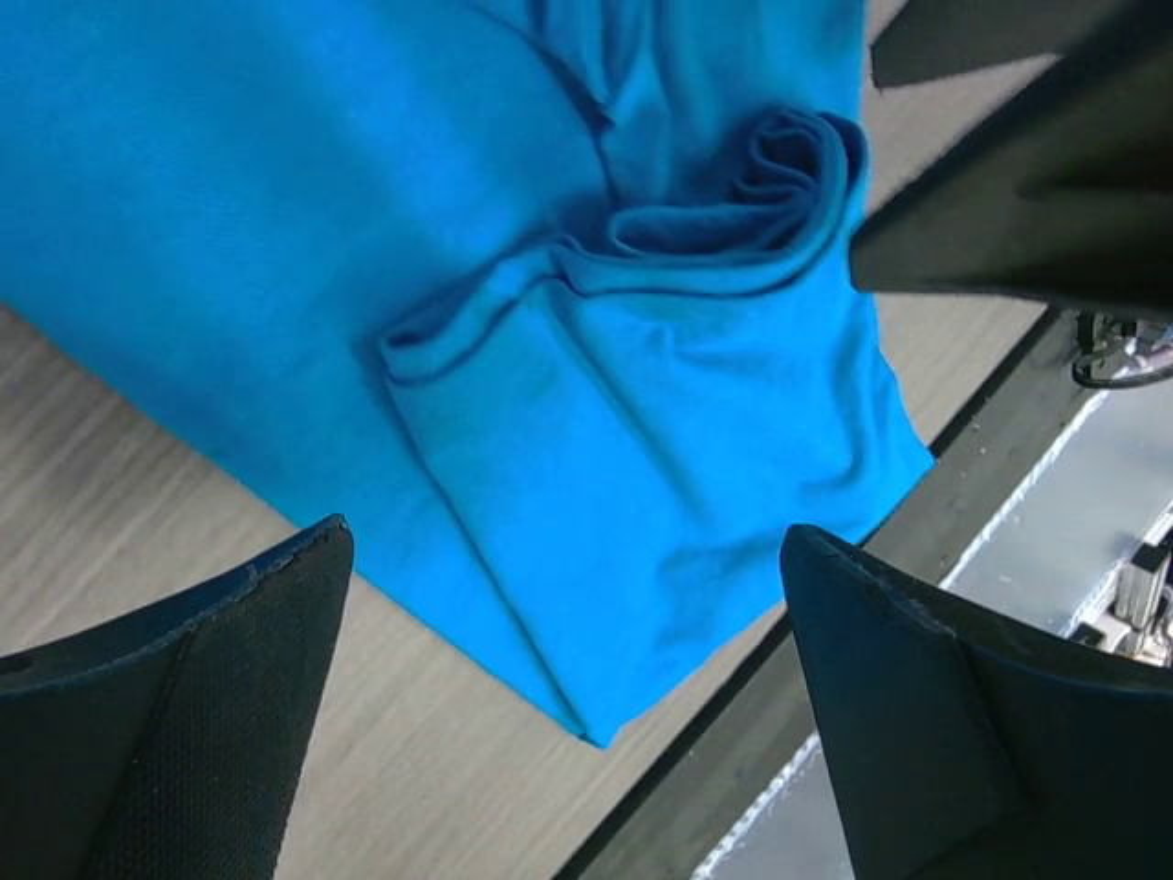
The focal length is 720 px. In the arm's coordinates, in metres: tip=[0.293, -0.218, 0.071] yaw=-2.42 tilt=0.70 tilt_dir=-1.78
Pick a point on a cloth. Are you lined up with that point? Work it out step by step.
Cloth: at (479, 275)
Where the gripper would land if lowered straight down: (467, 443)
Offset right in the picture ≈ 0.007 m
Offset up in the picture ≈ 0.042 m
Picture right, in the arm's axes = (cos(yaw), sin(yaw)) = (cos(-2.42), sin(-2.42)) = (-0.751, -0.661)
Picture up, in the arm's axes = (-sin(yaw), cos(yaw)) = (0.661, -0.751)
Move = offset right × picture right + offset up × picture up = 0.007 × (-0.751, -0.661) + 0.042 × (0.661, -0.751) = (0.023, -0.036) m
Target = tip + move = (0.293, -0.218) + (0.023, -0.036) = (0.316, -0.254) m
Distance to move = √(0.023² + (-0.036)²) = 0.043 m
Lined up (within 0.02 m)? 0.043 ≥ 0.02, so no
